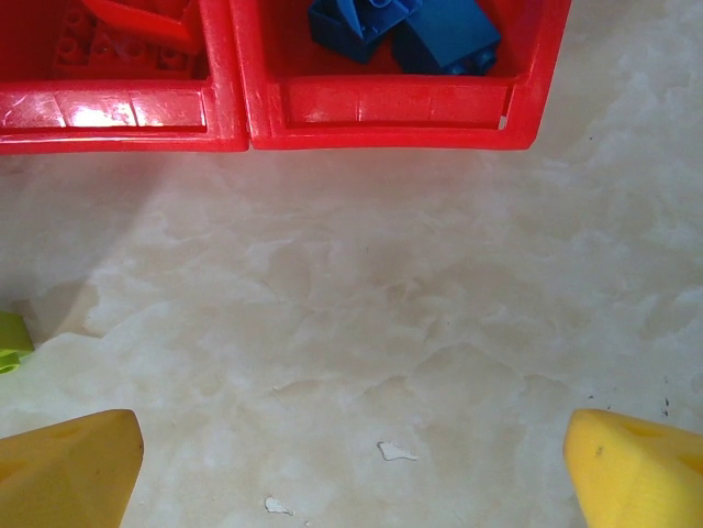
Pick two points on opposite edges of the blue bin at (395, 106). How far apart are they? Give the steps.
True size: about 11.8 cm
Edge pixels: (243, 74), (553, 74)
Apparent size = 553 - 243 = 310 px
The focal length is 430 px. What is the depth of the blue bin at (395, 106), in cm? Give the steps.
Distance = focal length * true size / apparent size = 430 * 11.8 / 310 = 16.4 cm
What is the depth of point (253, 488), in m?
0.176
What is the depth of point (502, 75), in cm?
18.7
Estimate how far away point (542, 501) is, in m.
0.174
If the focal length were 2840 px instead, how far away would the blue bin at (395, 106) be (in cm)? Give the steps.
Distance = focal length * true size / apparent size = 2840 * 11.8 / 310 = 108.1 cm
